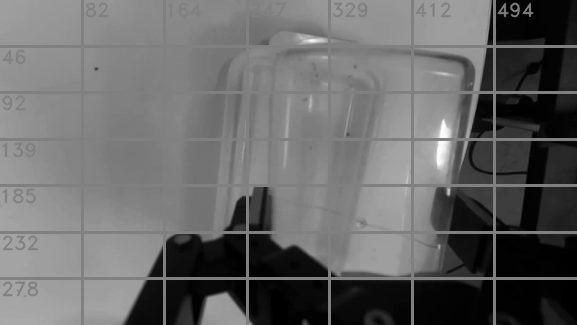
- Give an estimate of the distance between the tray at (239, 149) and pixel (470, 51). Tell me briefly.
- Around 17.6 cm, point to point.
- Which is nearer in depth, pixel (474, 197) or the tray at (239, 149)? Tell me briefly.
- The tray at (239, 149) is the nearer one.
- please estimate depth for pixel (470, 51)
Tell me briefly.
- Looks like 23.4 cm.
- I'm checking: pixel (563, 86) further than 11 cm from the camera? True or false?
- True
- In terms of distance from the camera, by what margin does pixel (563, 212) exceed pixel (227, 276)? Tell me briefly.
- 14.5 cm farther.
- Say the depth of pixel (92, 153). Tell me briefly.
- Close to 20.7 cm.
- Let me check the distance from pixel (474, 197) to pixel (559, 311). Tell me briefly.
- They're about 131.2 cm apart.
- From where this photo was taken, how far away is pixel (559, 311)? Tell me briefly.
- About 11.2 cm.
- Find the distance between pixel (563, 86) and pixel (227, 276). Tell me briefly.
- About 25.6 cm apart.
